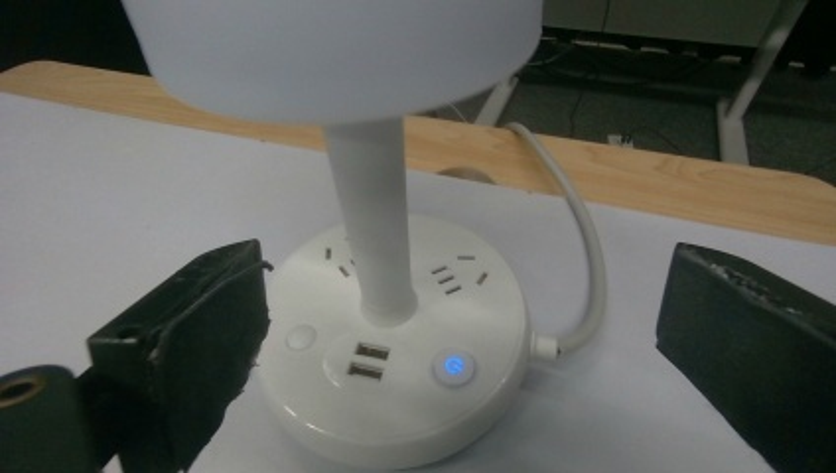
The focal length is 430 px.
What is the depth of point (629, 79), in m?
1.695
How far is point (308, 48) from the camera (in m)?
0.067
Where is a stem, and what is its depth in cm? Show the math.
Pixel: (371, 225)
Endpoints: (346, 226), (407, 221)
Apparent size = √((407 - 346)² + (226 - 221)²) = 61 px
Actual size ≈ 2.0 cm
Distance = focal length × actual size / apparent size = 430 × 2.0 / 61 = 14.1 cm
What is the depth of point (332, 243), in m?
0.210
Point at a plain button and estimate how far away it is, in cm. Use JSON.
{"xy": [300, 336], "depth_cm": 17.5}
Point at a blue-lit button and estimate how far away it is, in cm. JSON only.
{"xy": [450, 367], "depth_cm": 16.1}
